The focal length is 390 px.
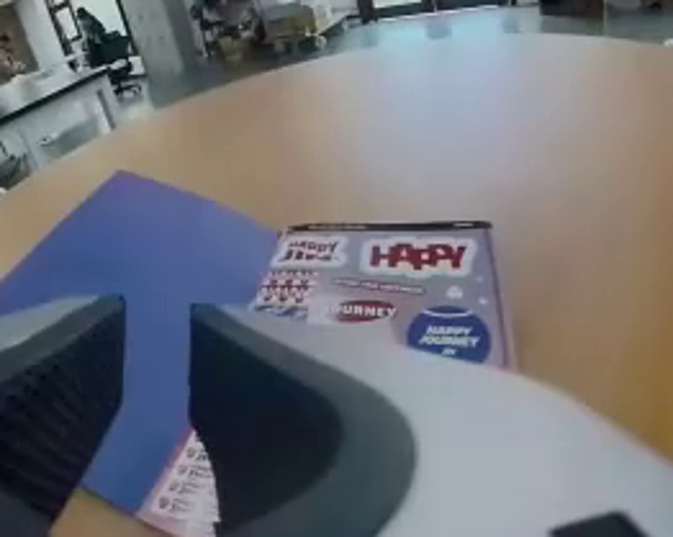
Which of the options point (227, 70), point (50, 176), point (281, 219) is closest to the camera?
point (281, 219)

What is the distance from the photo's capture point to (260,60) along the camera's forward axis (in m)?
3.598

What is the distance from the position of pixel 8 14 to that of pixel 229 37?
3.720 meters

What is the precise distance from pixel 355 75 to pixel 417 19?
390.2cm

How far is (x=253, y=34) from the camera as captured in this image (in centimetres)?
372.1

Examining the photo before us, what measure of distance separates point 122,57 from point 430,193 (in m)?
5.645

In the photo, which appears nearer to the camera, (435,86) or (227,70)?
(435,86)

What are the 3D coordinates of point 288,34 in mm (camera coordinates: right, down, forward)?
(-323, -2222, 3361)

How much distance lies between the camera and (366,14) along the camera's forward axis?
3854 mm

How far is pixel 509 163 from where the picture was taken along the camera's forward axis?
1.148 ft

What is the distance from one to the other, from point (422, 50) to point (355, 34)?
141.31 inches

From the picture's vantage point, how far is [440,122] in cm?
42.0

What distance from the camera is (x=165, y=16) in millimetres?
3828

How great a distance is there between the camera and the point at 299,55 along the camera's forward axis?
11.306 feet

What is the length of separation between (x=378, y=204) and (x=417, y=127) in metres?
0.136

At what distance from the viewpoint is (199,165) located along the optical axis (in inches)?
16.78

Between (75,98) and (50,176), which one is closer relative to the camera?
(50,176)

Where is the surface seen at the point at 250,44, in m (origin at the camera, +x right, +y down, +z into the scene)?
(-0.817, -2.435, 3.787)

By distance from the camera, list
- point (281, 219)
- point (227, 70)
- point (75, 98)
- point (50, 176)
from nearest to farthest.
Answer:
point (281, 219) < point (50, 176) < point (75, 98) < point (227, 70)

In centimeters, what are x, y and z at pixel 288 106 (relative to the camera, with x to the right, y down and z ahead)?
(-5.6, -21.8, 51.2)

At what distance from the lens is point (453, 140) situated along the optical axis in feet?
1.281

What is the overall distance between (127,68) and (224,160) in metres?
5.283

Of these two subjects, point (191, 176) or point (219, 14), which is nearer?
point (191, 176)
